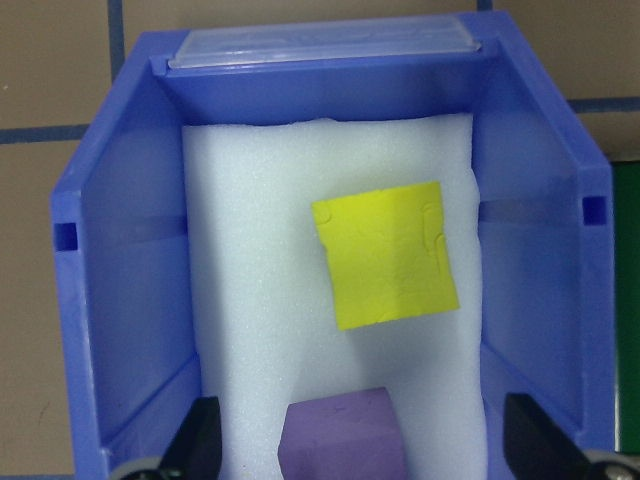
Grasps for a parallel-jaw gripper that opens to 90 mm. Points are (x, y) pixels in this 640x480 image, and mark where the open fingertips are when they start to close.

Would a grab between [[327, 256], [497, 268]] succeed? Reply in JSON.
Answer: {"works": false, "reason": "blocked"}

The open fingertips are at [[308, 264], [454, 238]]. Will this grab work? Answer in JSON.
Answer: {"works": true}

